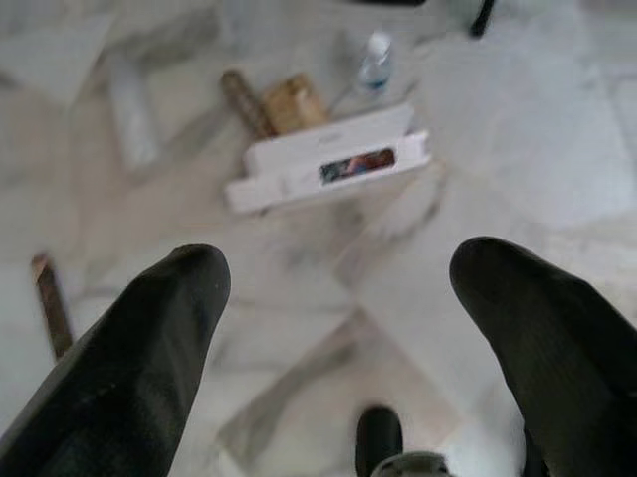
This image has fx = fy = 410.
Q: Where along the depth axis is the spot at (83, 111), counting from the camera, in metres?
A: Approximately 0.819 metres.
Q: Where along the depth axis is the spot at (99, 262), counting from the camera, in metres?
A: Approximately 0.752 metres.
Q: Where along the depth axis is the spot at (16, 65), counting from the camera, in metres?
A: Approximately 0.839 metres.
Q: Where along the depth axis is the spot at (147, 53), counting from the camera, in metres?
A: Approximately 0.823 metres.
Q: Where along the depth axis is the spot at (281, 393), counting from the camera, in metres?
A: Approximately 0.649 metres.
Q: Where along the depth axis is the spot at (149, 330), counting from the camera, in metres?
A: Approximately 0.062 metres.
